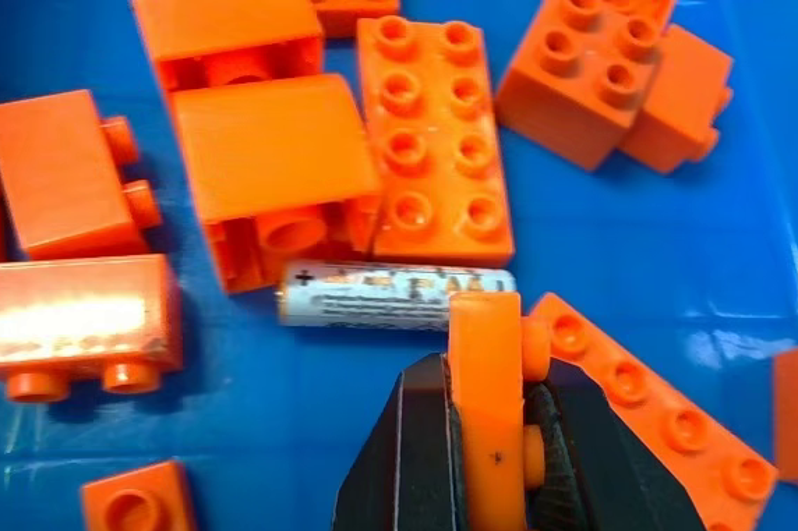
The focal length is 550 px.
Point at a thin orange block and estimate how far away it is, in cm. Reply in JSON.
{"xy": [57, 321], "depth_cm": 9.4}
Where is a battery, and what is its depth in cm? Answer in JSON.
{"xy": [320, 293], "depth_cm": 11.1}
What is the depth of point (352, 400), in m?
0.114
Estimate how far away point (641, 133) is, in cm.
14.2
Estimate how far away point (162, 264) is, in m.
0.101
